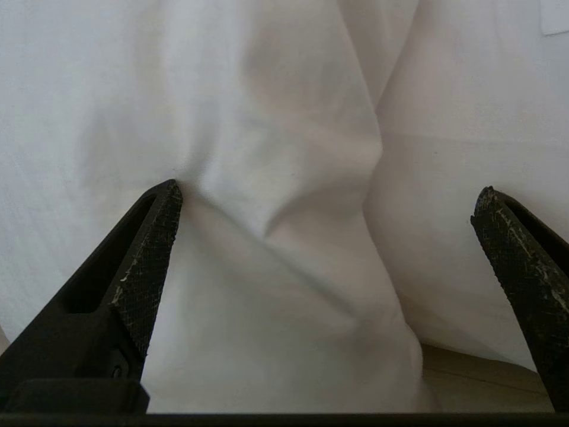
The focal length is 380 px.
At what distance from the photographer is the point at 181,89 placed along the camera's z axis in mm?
138

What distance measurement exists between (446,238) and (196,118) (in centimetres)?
10.1

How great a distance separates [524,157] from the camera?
125mm

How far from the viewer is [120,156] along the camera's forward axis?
162 mm

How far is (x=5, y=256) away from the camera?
9.16 inches

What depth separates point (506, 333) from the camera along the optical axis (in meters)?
0.150

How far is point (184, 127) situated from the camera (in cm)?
13.9

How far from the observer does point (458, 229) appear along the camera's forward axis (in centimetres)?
14.0

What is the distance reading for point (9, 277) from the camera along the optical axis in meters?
0.240

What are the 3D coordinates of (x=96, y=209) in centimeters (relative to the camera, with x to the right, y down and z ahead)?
(-8.6, -0.2, 17.7)

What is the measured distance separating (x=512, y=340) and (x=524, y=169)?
7.0 centimetres

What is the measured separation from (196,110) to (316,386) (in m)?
0.109

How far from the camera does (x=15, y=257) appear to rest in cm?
22.5

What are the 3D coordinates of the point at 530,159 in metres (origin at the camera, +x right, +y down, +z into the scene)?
(0.082, -0.018, 0.125)

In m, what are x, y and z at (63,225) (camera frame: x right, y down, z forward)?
(-0.107, 0.005, 0.188)
